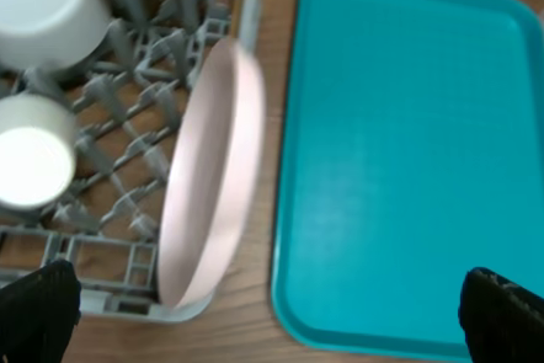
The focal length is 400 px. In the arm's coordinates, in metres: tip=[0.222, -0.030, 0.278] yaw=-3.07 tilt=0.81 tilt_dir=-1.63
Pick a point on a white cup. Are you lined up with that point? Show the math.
White cup: at (26, 127)
Where the gripper would land if lowered straight down: (226, 284)
Error right in the image ~ -0.142 m
Error up in the image ~ 0.097 m
Image right, in the arm's axes = (cos(yaw), sin(yaw)) = (cos(-3.07), sin(-3.07)) = (-0.997, -0.072)
Image up, in the arm's axes = (-sin(yaw), cos(yaw)) = (0.072, -0.997)
Move = error right * image right + error up * image up = -0.142 * (-0.997, -0.072) + 0.097 * (0.072, -0.997) = (0.149, -0.086) m
Target = tip + move = (0.222, -0.030) + (0.149, -0.086) = (0.371, -0.116) m
Length of the move = sqrt(0.149**2 + (-0.086)**2) = 0.172 m
Lined up (within 0.02 m)? 0.172 >= 0.02, so no
